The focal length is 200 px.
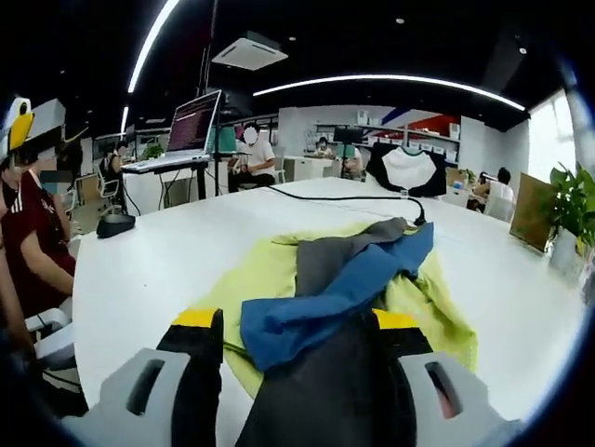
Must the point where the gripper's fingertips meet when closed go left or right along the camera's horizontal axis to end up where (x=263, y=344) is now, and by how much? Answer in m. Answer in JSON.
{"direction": "left", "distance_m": 0.033}

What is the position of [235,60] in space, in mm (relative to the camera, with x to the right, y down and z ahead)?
(-994, -2678, 2312)

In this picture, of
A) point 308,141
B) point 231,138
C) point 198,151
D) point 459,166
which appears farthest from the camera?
point 308,141

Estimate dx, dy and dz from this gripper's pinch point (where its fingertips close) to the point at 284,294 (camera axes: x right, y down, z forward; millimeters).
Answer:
(-22, 11, 43)

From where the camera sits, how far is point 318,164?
11.562 feet

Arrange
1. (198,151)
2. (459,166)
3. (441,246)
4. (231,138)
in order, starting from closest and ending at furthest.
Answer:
(441,246) < (198,151) < (231,138) < (459,166)

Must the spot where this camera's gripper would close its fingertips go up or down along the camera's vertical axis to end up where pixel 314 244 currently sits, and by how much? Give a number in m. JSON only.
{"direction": "up", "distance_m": 0.025}

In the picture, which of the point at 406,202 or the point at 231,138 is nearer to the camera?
the point at 406,202

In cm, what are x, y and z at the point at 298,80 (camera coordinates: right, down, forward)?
(7.4, -326.2, 365.0)

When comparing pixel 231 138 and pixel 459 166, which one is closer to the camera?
pixel 231 138

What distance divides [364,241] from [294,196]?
0.335m

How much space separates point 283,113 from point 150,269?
685.4cm

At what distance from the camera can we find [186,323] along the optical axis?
0.078m

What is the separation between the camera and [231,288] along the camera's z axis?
0.585 ft

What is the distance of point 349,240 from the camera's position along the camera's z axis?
293 mm

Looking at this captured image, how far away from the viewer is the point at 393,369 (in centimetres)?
5.1

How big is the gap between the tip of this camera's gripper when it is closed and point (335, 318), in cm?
3.8

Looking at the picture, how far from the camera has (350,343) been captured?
0.424 ft

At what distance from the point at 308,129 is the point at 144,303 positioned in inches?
250.82

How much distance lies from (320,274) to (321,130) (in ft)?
20.016

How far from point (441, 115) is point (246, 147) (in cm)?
479.8

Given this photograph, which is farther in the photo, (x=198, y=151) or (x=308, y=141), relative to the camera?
(x=308, y=141)

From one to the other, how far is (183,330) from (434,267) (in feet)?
1.001

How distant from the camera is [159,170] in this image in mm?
456

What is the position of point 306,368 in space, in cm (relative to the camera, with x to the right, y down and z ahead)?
(0.7, 10.1, 10.8)

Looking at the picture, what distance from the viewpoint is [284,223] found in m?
0.377

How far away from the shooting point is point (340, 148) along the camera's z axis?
3.690m
